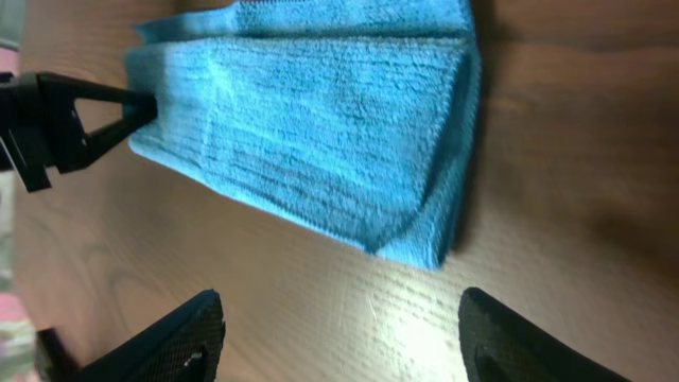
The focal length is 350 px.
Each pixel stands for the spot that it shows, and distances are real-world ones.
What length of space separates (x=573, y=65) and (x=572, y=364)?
9.9 centimetres

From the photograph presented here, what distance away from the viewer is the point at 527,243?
12.4 cm

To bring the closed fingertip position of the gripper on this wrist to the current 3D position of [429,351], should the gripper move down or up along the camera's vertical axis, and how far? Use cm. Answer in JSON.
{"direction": "down", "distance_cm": 3.5}

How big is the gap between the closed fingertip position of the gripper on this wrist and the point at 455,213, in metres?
0.066

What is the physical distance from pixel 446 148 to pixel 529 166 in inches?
1.17

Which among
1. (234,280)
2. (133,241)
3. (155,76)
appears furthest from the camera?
(133,241)

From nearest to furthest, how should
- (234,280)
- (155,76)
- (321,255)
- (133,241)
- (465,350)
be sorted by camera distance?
(465,350), (321,255), (234,280), (155,76), (133,241)

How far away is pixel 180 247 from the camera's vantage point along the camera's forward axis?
282 mm

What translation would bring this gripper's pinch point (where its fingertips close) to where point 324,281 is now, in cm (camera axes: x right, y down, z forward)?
(-0.6, 1.5, 9.0)

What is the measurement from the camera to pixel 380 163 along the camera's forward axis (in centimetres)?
14.0

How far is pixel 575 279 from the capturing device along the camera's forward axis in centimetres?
11.5

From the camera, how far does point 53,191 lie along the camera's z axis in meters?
0.537

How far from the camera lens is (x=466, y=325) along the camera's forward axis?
86 mm

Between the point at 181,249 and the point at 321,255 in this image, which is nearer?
the point at 321,255

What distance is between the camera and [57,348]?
51.8cm

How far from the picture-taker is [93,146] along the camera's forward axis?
0.260 metres

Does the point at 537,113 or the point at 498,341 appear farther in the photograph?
the point at 537,113

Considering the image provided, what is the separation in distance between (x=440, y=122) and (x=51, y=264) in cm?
67.0

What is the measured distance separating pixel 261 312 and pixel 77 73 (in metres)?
0.439

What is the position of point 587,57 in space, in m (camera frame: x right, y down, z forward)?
(0.082, -0.043, 0.112)

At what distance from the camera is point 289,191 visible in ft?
0.569

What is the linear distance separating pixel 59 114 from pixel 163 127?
0.214ft

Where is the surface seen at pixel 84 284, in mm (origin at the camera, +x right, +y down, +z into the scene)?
(-328, 125, 444)

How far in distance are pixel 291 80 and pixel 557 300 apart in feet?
0.461

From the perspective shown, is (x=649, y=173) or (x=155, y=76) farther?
(x=155, y=76)

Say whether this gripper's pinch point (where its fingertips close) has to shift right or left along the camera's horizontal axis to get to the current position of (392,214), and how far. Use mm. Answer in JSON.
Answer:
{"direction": "right", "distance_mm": 22}

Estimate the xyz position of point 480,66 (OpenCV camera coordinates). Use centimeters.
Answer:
(5.2, -4.5, 12.5)
